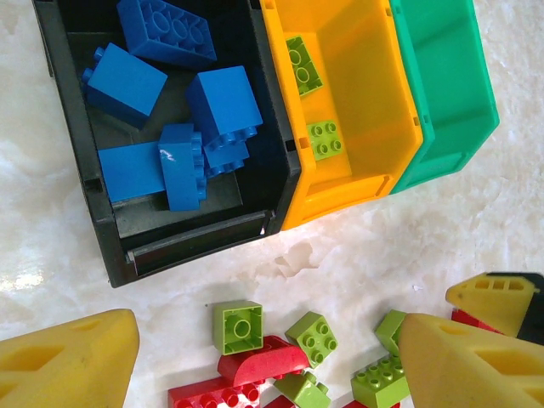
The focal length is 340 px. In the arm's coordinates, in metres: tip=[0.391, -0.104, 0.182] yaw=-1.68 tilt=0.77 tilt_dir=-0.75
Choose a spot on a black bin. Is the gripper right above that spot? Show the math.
Black bin: pixel (248, 218)
Going straight down, the gripper lands at: (152, 282)
Error right in the picture ~ 0.048 m
Error up in the picture ~ 0.042 m
Picture right, in the arm's axes = (cos(yaw), sin(yaw)) = (cos(-1.68), sin(-1.68)) = (-0.109, -0.994)
Picture up, in the arm's axes = (-sin(yaw), cos(yaw)) = (0.994, -0.109)
Move = error right * picture right + error up * picture up = 0.048 * (-0.109, -0.994) + 0.042 * (0.994, -0.109) = (0.037, -0.052) m
Goal = tip + move = (0.391, -0.104) + (0.037, -0.052) = (0.428, -0.156) m
Length of the move = sqrt(0.037**2 + (-0.052)**2) = 0.064 m
Lined up (within 0.02 m)? 0.064 >= 0.02, so no
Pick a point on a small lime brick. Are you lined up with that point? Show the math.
Small lime brick: pixel (236, 319)
Going straight down, the gripper lands at: (152, 282)
Error right in the picture ~ 0.056 m
Error up in the picture ~ -0.027 m
Picture right, in the arm's axes = (cos(yaw), sin(yaw)) = (cos(-1.68), sin(-1.68)) = (-0.109, -0.994)
Picture up, in the arm's axes = (-sin(yaw), cos(yaw)) = (0.994, -0.109)
Move = error right * picture right + error up * picture up = 0.056 * (-0.109, -0.994) + (-0.027) * (0.994, -0.109) = (-0.033, -0.053) m
Goal = tip + move = (0.391, -0.104) + (-0.033, -0.053) = (0.358, -0.157) m
Length of the move = sqrt((-0.033)**2 + (-0.053)**2) = 0.062 m
Lined up (within 0.02 m)? 0.062 >= 0.02, so no
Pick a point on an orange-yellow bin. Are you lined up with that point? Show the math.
Orange-yellow bin: pixel (348, 34)
Going straight down, the gripper lands at: (152, 282)
Error right in the picture ~ 0.143 m
Error up in the picture ~ 0.209 m
Picture right, in the arm's axes = (cos(yaw), sin(yaw)) = (cos(-1.68), sin(-1.68)) = (-0.109, -0.994)
Picture up, in the arm's axes = (-sin(yaw), cos(yaw)) = (0.994, -0.109)
Move = error right * picture right + error up * picture up = 0.143 * (-0.109, -0.994) + 0.209 * (0.994, -0.109) = (0.192, -0.165) m
Goal = tip + move = (0.391, -0.104) + (0.192, -0.165) = (0.583, -0.269) m
Length of the move = sqrt(0.192**2 + (-0.165)**2) = 0.253 m
Lined up (within 0.02 m)? 0.253 >= 0.02, so no
